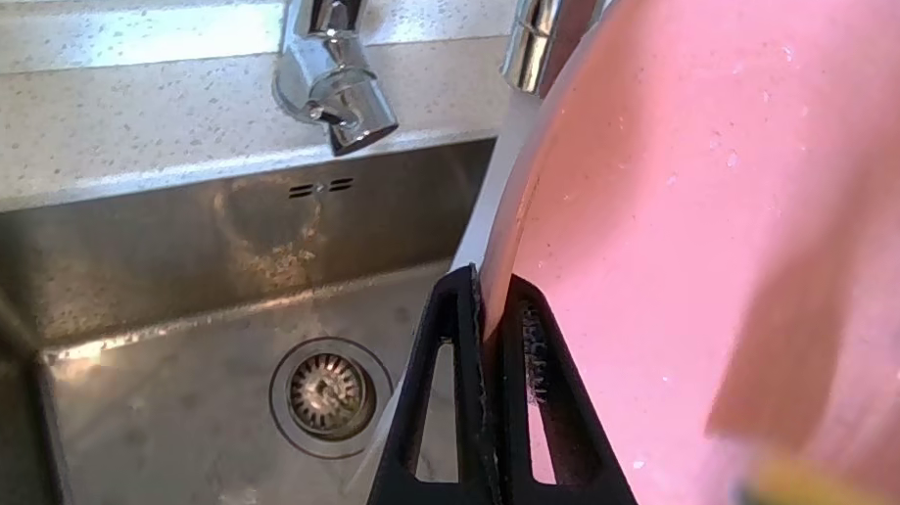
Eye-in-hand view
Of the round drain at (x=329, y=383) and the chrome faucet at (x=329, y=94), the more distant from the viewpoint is the round drain.
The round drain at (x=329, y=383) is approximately 11 centimetres in width.
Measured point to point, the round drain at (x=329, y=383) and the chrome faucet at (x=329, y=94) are 31 centimetres apart.
